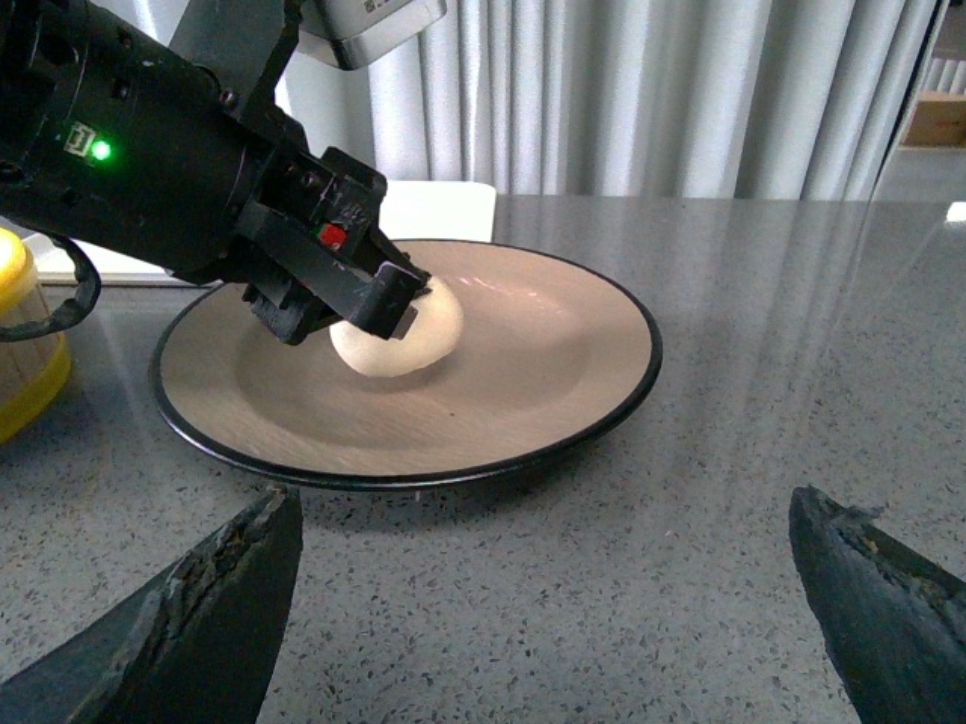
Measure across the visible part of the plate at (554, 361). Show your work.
True size ≈ 20.9 cm
Opposite edges: (156, 394), (658, 335)
Apparent size = sqrt((658 - 156)^2 + (394 - 335)^2) = 505 px
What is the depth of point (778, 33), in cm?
60.6
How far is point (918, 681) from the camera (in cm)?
7.3
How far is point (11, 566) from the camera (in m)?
0.218
